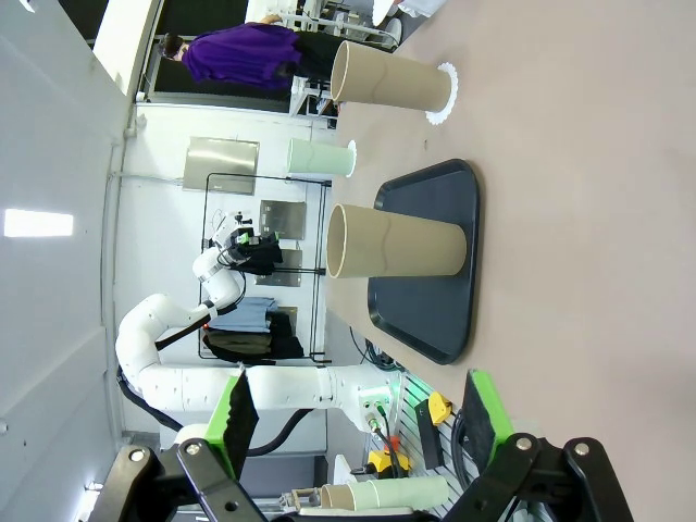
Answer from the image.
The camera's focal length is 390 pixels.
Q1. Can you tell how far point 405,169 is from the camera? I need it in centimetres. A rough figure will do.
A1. Roughly 66 centimetres.

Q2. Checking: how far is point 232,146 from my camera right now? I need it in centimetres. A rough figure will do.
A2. Estimated at 398 centimetres.

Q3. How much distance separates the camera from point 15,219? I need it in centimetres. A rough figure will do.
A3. It's about 182 centimetres away.

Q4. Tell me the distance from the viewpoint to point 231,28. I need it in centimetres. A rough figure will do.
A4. 200 centimetres, roughly.

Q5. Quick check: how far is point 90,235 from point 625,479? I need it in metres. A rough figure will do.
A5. ~4.01 metres

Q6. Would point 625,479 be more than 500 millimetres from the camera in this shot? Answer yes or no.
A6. No.

